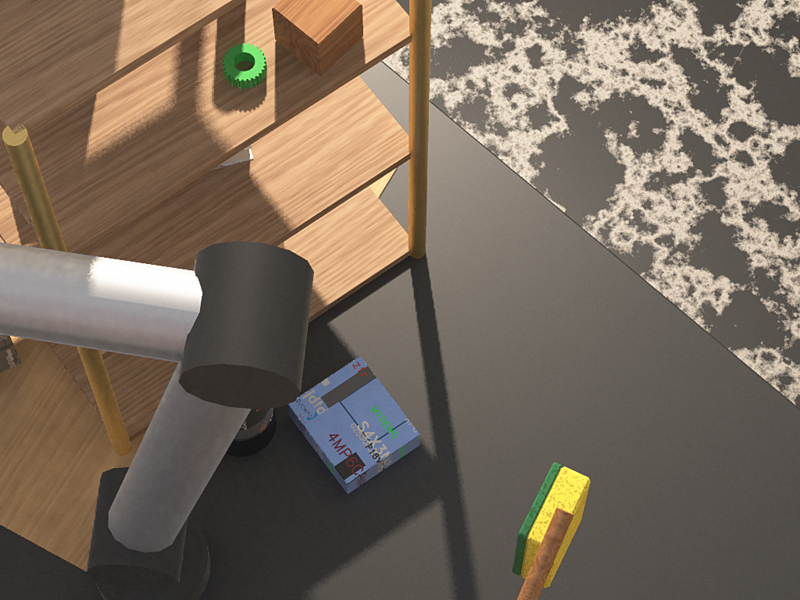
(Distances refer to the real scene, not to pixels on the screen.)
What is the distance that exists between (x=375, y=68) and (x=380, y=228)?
170 mm

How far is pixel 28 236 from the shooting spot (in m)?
1.77

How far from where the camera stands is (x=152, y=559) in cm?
172.7

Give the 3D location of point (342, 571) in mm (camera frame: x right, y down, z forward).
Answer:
(-48, 228, 1867)

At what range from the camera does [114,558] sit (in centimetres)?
172.4

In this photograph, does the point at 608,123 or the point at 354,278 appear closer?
the point at 354,278

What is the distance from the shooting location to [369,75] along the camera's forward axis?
2055mm

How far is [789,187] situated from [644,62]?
10.30 inches

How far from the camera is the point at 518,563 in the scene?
1.49 metres

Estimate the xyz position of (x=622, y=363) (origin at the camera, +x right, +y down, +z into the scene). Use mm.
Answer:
(194, 56, 1941)

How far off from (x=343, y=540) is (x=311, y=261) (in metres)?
0.26

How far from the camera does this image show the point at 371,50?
161.9 cm

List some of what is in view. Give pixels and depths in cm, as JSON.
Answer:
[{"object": "gear", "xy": [244, 76], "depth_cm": 159.6}, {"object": "cube", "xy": [318, 30], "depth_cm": 157.3}]

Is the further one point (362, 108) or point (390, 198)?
point (390, 198)

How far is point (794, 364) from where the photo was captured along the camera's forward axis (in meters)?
2.82

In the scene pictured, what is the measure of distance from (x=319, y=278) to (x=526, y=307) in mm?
184

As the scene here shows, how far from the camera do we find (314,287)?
1957 millimetres

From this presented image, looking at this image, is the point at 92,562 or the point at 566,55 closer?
the point at 92,562
